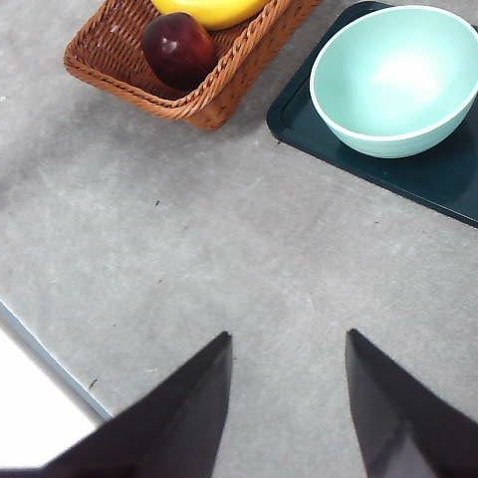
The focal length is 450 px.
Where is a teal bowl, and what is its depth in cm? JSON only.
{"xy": [396, 77], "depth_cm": 36.8}
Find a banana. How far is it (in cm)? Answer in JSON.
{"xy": [215, 15], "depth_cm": 43.1}
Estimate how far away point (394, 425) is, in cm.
8.1
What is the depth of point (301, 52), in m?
0.433
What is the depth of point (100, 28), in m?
0.449
